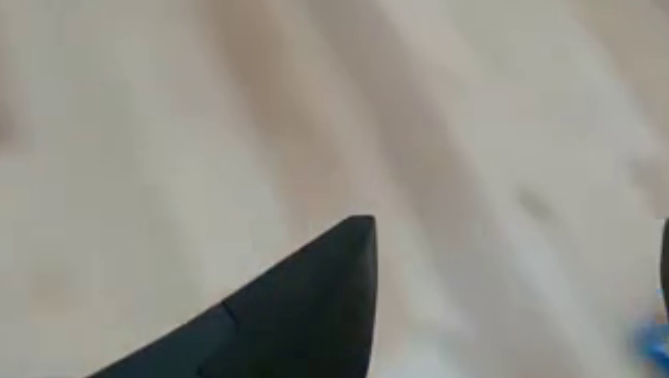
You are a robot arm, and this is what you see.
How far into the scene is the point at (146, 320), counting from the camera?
11.6 inches.

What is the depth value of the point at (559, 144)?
12.6 inches.

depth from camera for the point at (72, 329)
11.6 inches.

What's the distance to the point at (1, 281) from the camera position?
12.0 inches.

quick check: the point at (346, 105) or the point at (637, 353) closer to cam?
The point at (637, 353).

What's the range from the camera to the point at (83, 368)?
11.4 inches.

